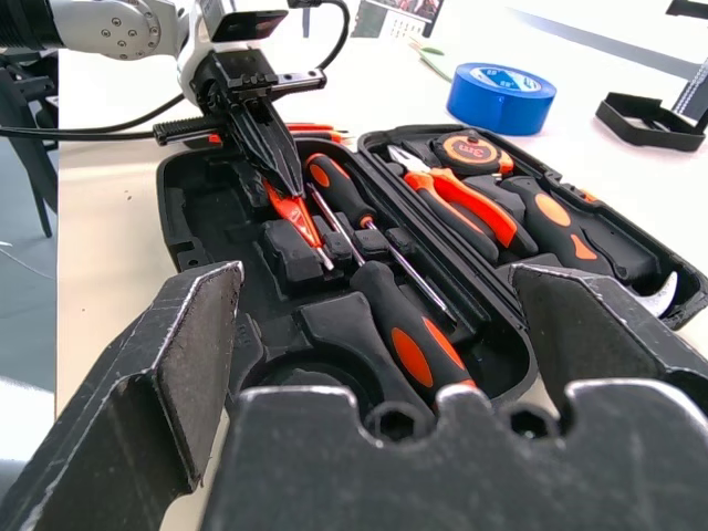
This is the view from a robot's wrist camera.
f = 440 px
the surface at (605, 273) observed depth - 10.3 inches
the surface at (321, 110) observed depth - 18.9 inches
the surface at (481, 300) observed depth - 9.1 inches
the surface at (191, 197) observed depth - 11.6 inches
